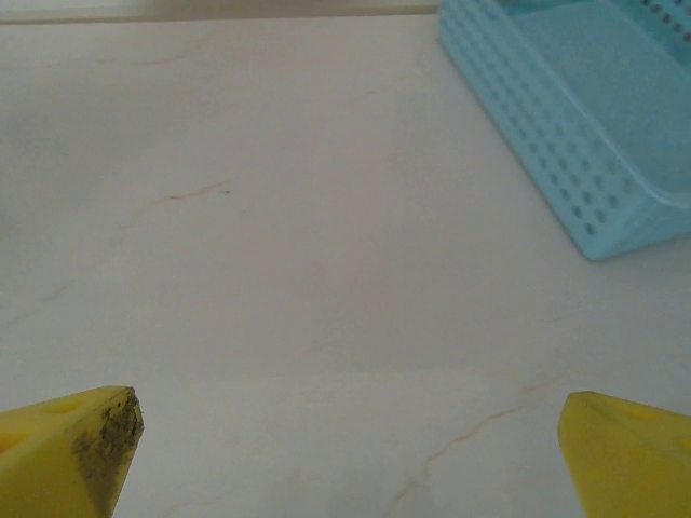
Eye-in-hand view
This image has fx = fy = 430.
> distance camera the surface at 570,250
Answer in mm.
about 293 mm
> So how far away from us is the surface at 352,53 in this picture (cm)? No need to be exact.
about 40 cm
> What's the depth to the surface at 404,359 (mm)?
about 258 mm
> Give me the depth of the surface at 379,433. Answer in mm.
about 238 mm
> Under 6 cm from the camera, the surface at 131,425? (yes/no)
no
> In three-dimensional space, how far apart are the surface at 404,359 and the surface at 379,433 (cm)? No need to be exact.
about 5 cm
